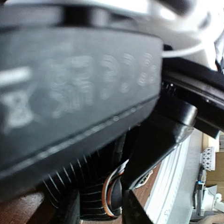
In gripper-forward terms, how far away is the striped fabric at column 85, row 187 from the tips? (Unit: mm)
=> 7 mm
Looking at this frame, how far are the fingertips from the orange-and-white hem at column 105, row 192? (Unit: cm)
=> 1.1 cm
